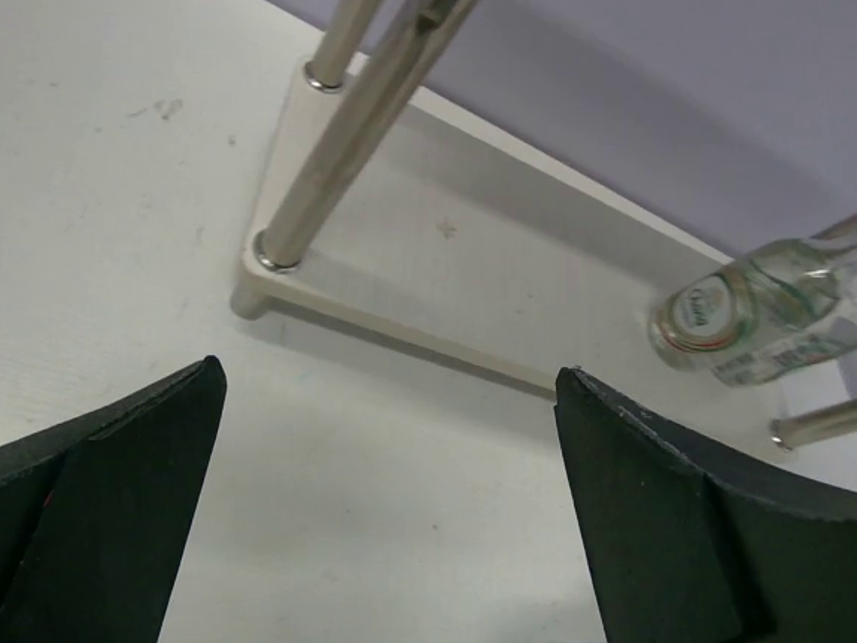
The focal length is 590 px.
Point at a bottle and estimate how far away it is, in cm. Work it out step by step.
Position in the image: (772, 293)
Endpoints: (754, 252), (795, 333)
Size in pixels = √((795 - 754)² + (333 - 252)²) = 91 px
Real size ≈ 6.6 cm
Depth = focal length · real size / size in pixels = 590 · 6.6 / 91 = 42.8 cm
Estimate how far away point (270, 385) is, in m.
0.366
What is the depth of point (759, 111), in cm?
56.6
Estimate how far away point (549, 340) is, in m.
0.414
